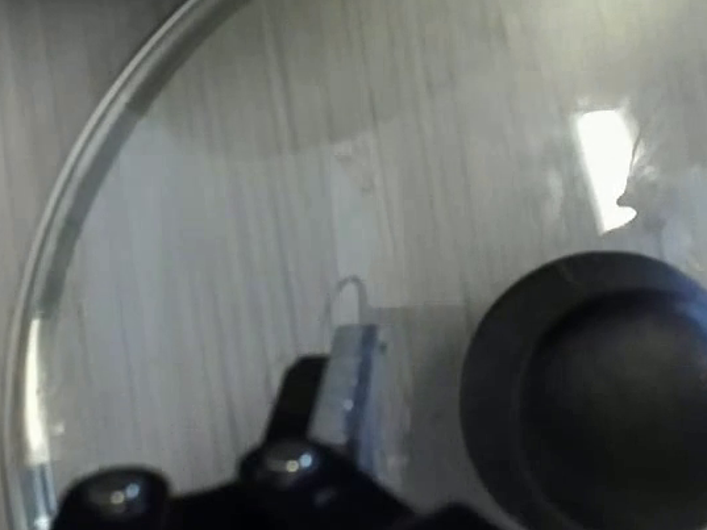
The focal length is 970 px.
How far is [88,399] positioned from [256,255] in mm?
50

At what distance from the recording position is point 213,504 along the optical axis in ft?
0.390

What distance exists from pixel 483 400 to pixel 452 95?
81mm

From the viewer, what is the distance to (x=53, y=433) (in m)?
0.230

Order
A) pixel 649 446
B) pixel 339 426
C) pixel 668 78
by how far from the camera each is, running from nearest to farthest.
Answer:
pixel 339 426, pixel 649 446, pixel 668 78

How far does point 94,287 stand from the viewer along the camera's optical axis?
0.762 ft

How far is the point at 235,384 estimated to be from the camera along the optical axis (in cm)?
22.9

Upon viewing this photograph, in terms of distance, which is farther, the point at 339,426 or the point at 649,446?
the point at 649,446

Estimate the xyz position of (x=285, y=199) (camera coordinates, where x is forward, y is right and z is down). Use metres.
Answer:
(0.232, -0.016, -0.016)

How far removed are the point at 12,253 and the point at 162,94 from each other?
1.99 inches

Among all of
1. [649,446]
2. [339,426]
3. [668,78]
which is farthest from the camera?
[668,78]

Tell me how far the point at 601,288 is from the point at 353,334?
5.6 cm

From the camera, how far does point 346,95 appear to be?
233 millimetres

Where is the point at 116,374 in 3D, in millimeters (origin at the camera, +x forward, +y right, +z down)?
(231, -54, 25)

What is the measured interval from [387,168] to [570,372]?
0.256ft

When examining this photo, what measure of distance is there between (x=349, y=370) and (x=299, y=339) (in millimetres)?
90

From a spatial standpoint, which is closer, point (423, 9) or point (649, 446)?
point (649, 446)

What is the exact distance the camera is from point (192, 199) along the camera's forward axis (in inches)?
9.16

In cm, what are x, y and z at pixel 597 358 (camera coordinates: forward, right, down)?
(17.3, 4.5, 1.7)

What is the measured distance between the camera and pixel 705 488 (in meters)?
0.169

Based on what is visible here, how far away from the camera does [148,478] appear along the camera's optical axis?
115 millimetres

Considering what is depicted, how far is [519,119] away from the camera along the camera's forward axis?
0.754 ft

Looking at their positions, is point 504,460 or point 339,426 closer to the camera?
point 339,426
